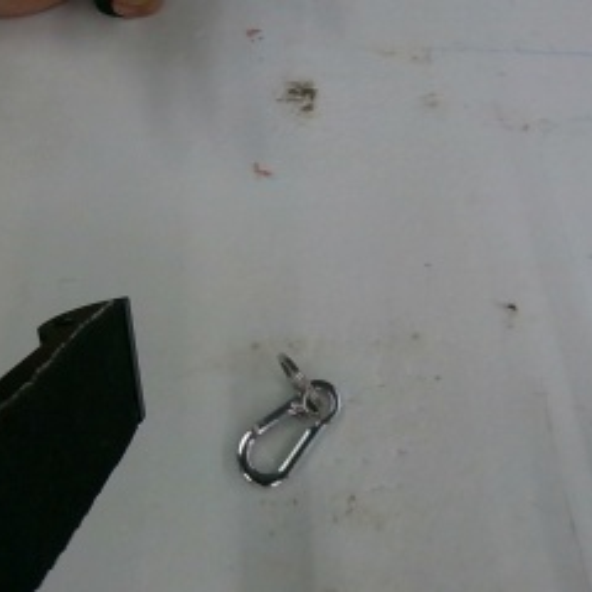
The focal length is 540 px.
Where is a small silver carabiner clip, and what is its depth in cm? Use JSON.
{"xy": [314, 403], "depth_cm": 21.8}
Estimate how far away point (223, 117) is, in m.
0.277
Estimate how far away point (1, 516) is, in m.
0.060
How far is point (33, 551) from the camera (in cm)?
6.5
